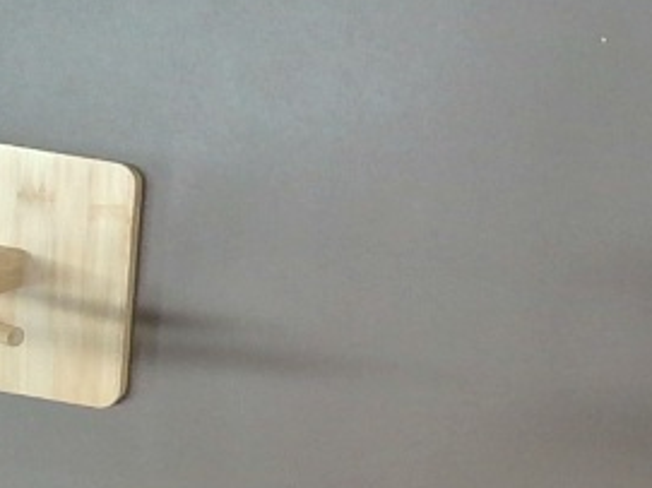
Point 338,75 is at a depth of 599 millimetres.
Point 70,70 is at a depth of 630 millimetres.
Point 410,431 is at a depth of 612 millimetres.
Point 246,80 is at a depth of 610 millimetres.
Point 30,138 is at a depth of 639 millimetres.
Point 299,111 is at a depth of 606 millimetres.
